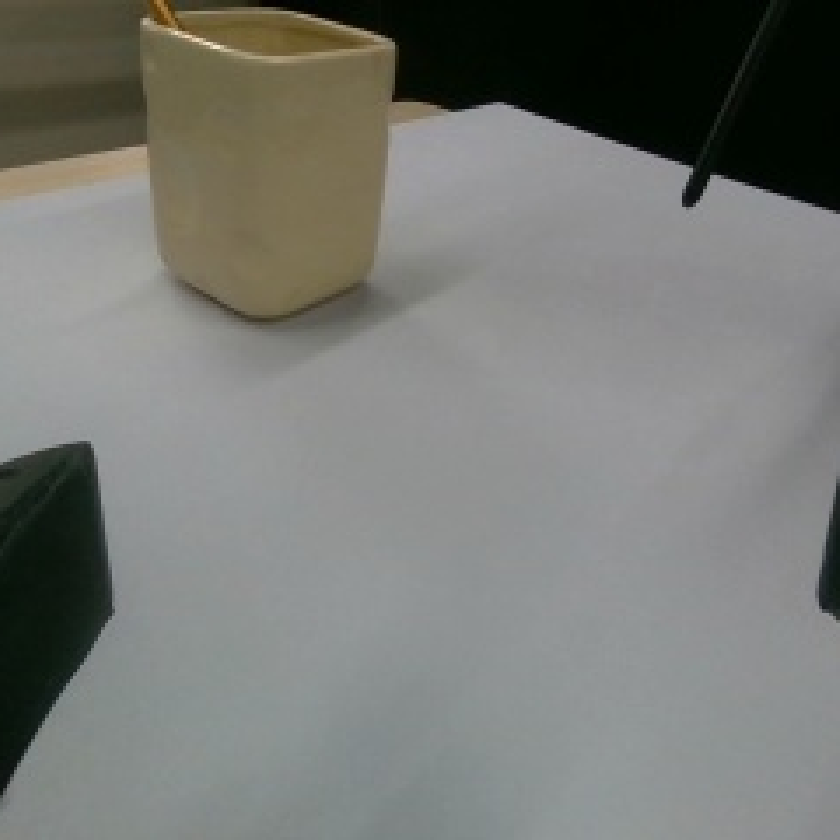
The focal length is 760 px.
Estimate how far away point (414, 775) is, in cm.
17.8
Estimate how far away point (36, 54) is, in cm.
138.8
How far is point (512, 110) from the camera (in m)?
0.670
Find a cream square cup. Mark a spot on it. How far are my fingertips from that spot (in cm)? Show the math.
Where the fingertips would meet: at (454, 470), depth ≈ 11.4 cm
Cream square cup: at (267, 82), depth ≈ 26.9 cm
Ahead = object depth - fingertip depth = 26.9 - 11.4 = 15.5 cm
Right of the fingertips ≈ -5.3 cm
Down from the fingertips ≈ -12.7 cm
Distance = sqrt(ahead^2 + right^2 + down^2) = sqrt(15.5^2 + (-5.3)^2 + (-12.7)^2) = 20.7 cm
